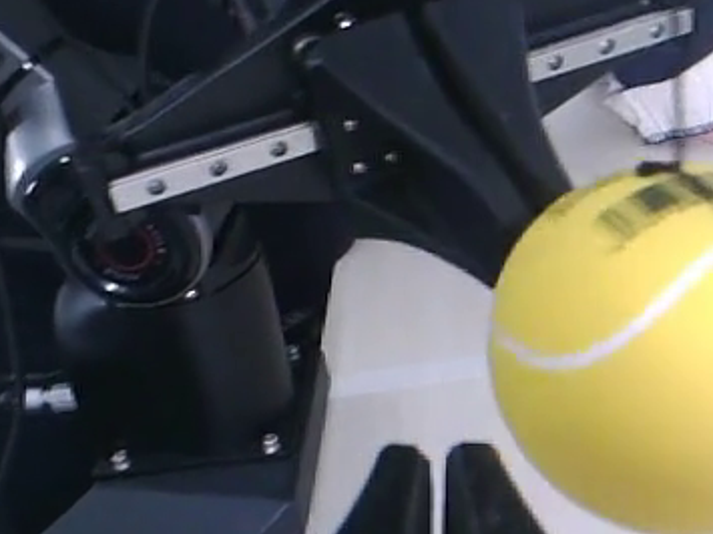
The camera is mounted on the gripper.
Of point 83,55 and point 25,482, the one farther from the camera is point 25,482.
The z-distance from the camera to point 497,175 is 207 mm.
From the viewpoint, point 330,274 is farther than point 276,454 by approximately 225 mm.
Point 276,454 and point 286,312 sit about 240 mm from each other.
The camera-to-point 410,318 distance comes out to 614 mm.
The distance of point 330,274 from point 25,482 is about 234 mm.
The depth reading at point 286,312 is 703 mm.
